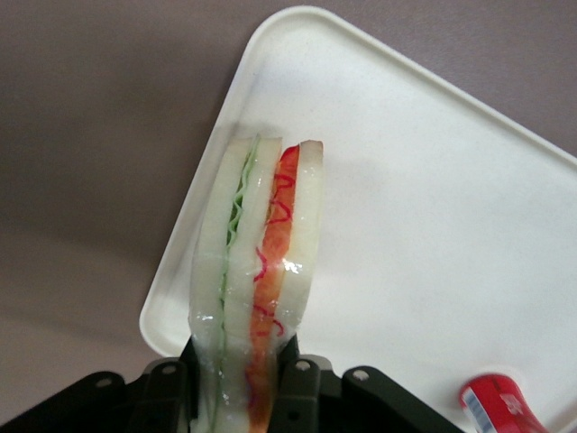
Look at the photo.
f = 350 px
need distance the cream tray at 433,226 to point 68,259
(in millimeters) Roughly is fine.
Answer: 270 mm
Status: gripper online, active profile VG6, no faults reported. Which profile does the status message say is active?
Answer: Profile VG6
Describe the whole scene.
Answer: A black gripper holds a sandwich in clear wrapping over a white tray with rounded corners. A red can-like item sits on the tray near the lower right corner of the view. The tray rests on a plain grey-brown surface.
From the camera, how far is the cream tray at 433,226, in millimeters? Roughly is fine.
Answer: 244 mm
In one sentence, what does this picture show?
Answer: The picture shows a wrapped sandwich held by a black gripper above a pale tray, with a red item nearby.
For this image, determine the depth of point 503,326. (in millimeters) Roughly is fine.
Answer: 278 mm
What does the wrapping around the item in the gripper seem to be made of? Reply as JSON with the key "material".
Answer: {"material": "clear plastic"}
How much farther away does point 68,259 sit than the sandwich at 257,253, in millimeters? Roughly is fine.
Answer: 138 mm
